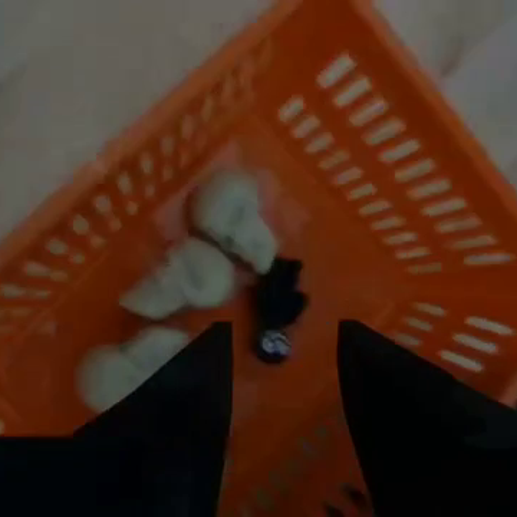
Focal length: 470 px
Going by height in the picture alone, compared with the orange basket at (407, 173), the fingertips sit lower.
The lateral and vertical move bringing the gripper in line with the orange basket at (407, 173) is 38 mm right and 32 mm up.
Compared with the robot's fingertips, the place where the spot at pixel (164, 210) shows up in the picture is higher.
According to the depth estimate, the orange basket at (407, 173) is 134 mm from the camera.
